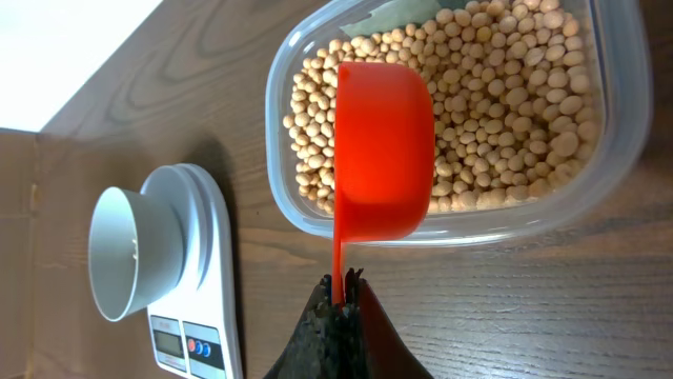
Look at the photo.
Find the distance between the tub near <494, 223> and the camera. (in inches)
4.8 in

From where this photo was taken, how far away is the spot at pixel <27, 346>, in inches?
32.7 in

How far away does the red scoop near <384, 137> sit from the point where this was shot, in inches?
3.7 in

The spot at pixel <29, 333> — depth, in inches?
32.9 in

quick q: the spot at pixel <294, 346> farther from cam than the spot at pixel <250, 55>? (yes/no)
no

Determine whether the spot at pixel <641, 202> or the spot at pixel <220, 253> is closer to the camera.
the spot at pixel <641, 202>

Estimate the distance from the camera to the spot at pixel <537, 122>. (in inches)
5.7 in

